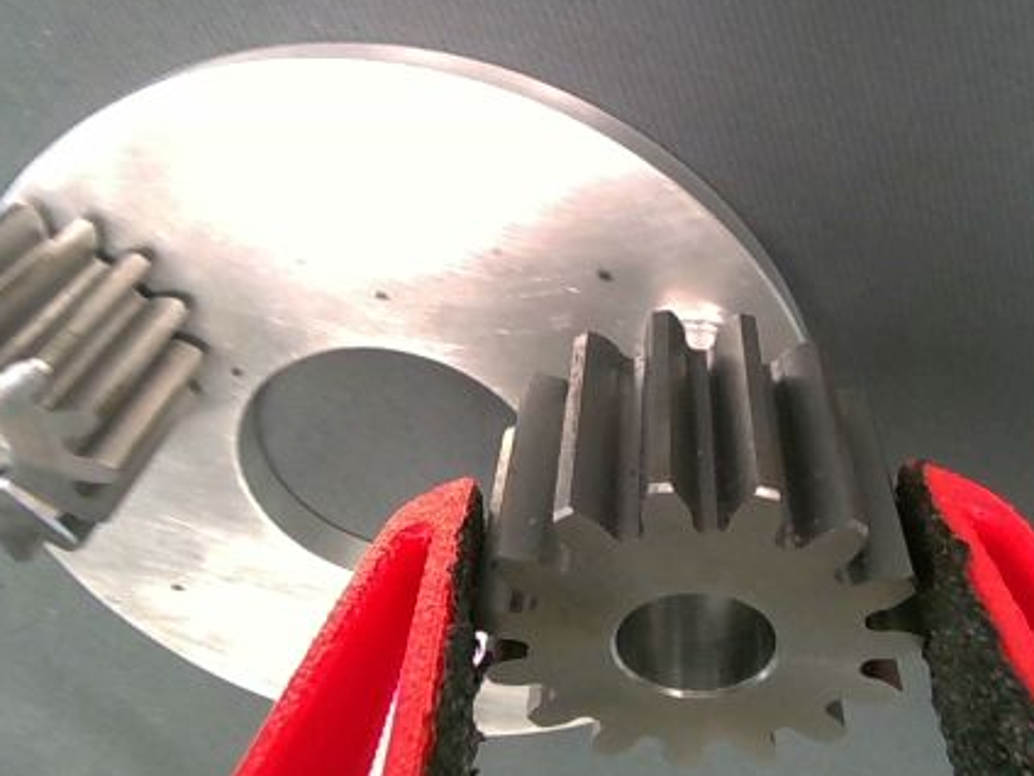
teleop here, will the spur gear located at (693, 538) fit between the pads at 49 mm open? Yes.
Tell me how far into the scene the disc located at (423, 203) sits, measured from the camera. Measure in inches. ~4.9 in.
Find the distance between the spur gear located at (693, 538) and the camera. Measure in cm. ~7.9 cm.
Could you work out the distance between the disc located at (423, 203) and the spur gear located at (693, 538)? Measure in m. ~0.063 m.
